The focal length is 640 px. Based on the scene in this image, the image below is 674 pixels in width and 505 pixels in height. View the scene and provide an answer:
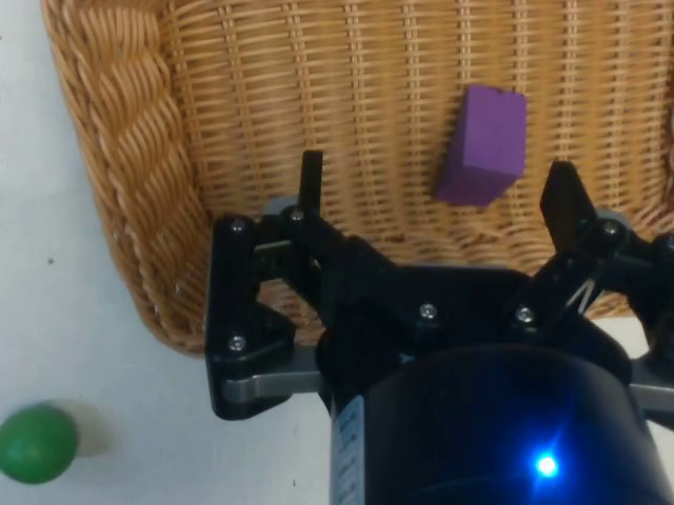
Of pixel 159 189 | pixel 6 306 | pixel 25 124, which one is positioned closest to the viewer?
pixel 159 189

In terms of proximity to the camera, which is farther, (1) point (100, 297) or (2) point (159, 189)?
(1) point (100, 297)

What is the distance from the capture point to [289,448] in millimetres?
398

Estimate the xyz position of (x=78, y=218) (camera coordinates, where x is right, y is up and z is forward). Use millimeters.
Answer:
(-136, 24, 336)

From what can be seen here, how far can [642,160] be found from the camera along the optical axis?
1.101 ft

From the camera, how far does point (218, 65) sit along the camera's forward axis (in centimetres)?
30.3

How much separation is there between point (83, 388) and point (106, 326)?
4.4cm

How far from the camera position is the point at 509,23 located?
305 millimetres

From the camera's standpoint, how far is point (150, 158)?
0.272 metres

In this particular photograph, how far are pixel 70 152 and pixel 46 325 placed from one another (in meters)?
0.101

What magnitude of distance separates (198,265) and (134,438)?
139 mm

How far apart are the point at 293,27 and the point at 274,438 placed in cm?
23.8

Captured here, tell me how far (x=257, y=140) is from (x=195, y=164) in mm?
33

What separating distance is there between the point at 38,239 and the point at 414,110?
0.676 feet

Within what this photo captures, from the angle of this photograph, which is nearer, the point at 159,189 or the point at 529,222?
the point at 159,189

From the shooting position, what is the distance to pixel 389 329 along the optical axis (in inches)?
5.63

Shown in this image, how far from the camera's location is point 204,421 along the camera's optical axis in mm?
387

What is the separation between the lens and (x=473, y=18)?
30.3cm

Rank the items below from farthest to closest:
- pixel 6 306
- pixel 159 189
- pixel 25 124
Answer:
pixel 6 306
pixel 25 124
pixel 159 189

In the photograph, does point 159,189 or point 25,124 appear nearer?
point 159,189

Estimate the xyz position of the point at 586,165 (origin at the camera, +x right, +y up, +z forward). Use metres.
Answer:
(0.128, 0.051, 0.334)

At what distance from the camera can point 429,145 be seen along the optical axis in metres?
0.324

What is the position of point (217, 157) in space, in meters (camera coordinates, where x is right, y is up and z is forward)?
(-0.060, 0.053, 0.319)
